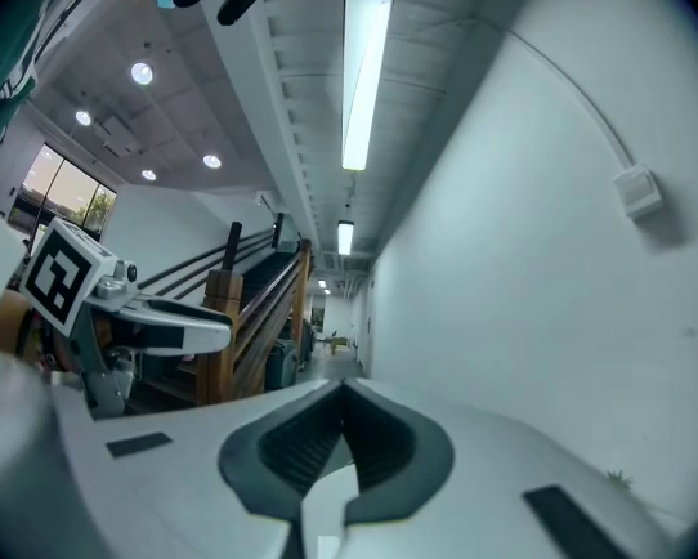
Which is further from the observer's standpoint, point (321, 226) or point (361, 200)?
point (321, 226)

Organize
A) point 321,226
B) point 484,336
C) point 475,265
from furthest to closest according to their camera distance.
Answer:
1. point 321,226
2. point 475,265
3. point 484,336

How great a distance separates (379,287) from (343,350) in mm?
2262

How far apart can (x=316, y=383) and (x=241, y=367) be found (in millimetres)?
1628

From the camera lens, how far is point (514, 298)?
1.771 feet

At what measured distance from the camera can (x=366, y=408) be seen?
8.2 cm

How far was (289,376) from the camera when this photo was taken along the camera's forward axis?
230.3 cm

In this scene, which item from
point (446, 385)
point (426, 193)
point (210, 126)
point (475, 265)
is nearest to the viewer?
point (475, 265)

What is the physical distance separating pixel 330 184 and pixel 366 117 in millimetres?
1258

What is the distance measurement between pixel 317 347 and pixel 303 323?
1425mm

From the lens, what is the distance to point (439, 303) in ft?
3.60

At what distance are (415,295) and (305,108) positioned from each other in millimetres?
1721

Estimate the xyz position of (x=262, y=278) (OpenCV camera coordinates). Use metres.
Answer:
(-1.744, -0.014, 3.683)

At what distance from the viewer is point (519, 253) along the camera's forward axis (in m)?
0.53

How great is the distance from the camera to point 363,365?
3906 millimetres

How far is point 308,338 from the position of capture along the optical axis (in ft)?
12.02

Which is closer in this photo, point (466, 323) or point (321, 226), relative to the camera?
point (466, 323)

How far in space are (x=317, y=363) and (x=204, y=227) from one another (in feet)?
10.85

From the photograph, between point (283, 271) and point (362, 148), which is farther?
point (283, 271)

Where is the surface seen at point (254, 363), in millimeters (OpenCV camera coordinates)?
(-895, 800, 1635)

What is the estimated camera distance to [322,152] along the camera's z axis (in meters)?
1.66

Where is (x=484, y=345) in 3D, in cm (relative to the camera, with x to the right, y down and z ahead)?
(54.4, 26.4, 66.1)

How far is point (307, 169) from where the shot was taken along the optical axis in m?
1.90
